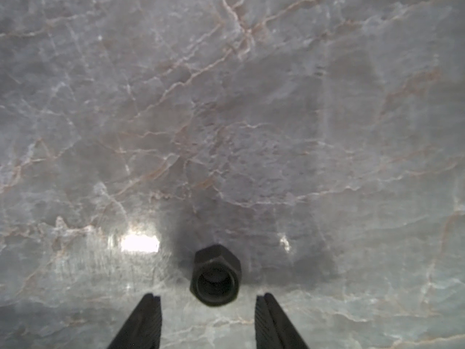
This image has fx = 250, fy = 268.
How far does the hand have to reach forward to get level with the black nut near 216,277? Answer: 1.2 centimeters ahead.
